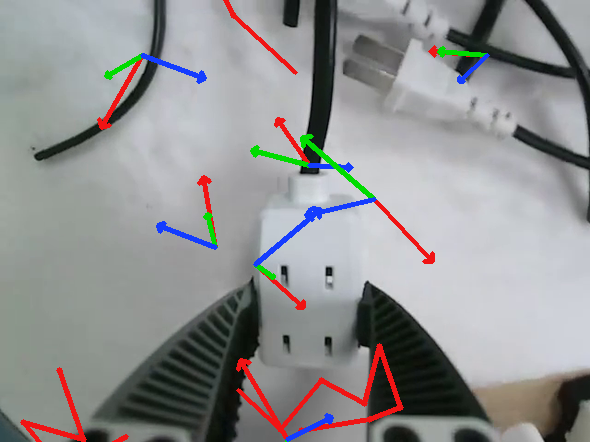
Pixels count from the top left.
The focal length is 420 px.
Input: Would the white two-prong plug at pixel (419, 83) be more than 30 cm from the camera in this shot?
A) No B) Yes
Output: A) No
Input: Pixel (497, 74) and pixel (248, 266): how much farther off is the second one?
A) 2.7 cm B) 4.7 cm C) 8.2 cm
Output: A) 2.7 cm
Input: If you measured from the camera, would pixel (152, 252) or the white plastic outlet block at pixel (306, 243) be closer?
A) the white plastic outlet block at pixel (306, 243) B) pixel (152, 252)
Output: A) the white plastic outlet block at pixel (306, 243)
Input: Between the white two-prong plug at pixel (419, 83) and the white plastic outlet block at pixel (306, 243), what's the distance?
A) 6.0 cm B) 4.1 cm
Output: A) 6.0 cm
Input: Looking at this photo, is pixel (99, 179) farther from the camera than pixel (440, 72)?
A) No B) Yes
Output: B) Yes
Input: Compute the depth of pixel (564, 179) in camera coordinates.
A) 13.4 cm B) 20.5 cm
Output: A) 13.4 cm
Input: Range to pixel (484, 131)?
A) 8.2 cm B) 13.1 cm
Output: B) 13.1 cm
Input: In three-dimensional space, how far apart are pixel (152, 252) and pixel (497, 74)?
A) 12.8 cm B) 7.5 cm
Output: A) 12.8 cm
